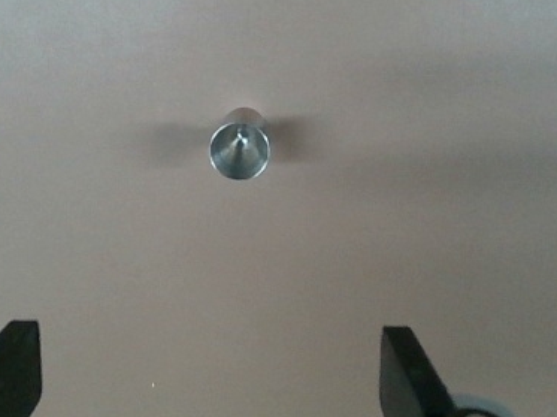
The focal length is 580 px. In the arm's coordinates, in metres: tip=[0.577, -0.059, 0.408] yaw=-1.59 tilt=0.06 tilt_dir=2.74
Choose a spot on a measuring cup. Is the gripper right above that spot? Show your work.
Measuring cup: at (239, 147)
Where the gripper would land: (244, 155)
Offset right in the image ≈ -0.004 m
Offset up in the image ≈ 0.007 m
Image right, in the arm's axes = (cos(yaw), sin(yaw)) = (cos(-1.59), sin(-1.59)) = (-0.019, -1.000)
Image up, in the arm's axes = (-sin(yaw), cos(yaw)) = (1.000, -0.019)
Move = offset right * image right + offset up * image up = -0.004 * (-0.019, -1.000) + 0.007 * (1.000, -0.019) = (0.007, 0.004) m
Target = tip + move = (0.577, -0.059) + (0.007, 0.004) = (0.584, -0.055) m
Distance to move = sqrt(0.007^2 + 0.004^2) = 0.008 m
Lined up (within 0.02 m)? 0.008 < 0.02, so yes
